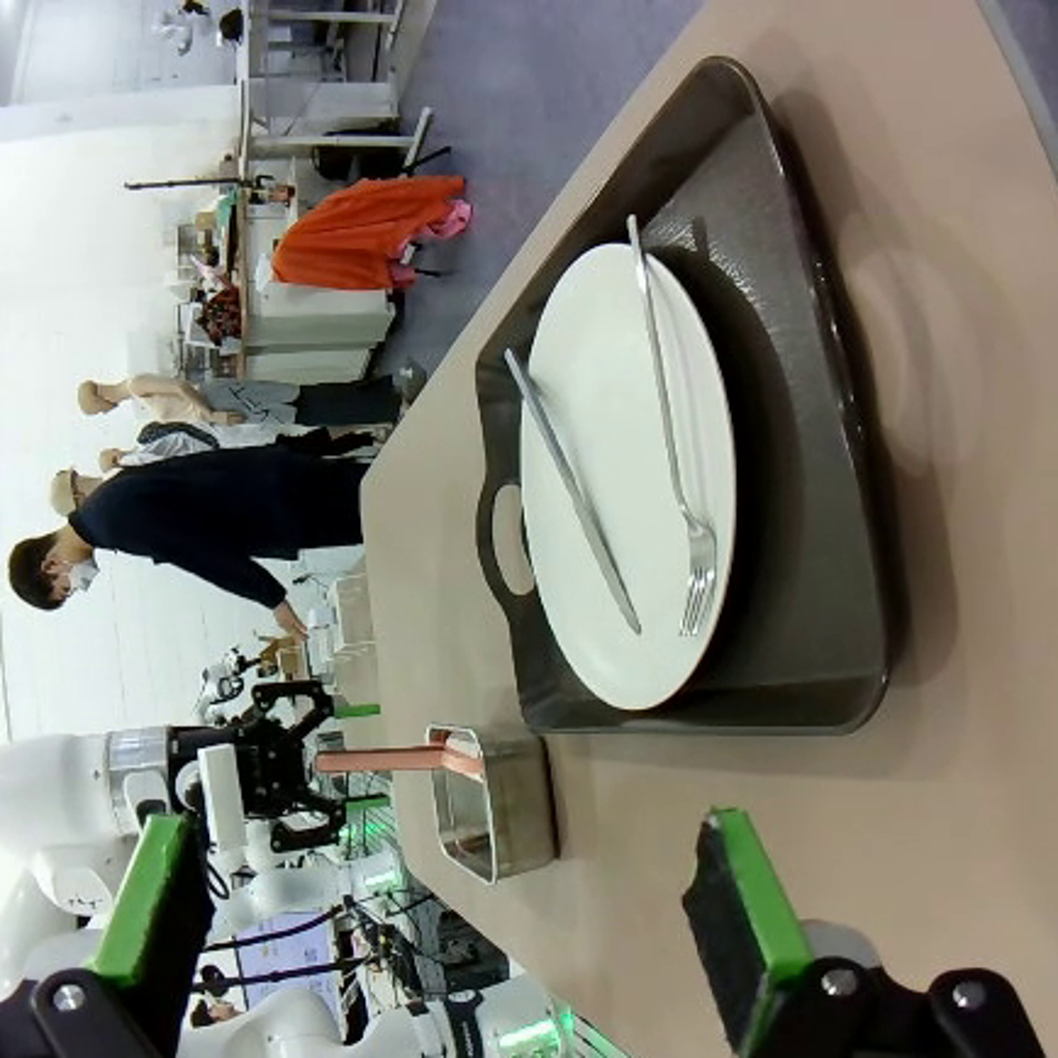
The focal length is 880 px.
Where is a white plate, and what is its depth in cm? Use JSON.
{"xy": [591, 364], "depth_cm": 51.1}
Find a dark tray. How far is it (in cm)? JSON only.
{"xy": [795, 659], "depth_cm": 37.6}
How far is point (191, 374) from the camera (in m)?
4.342
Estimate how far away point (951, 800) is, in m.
0.289
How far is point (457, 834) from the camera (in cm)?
81.7
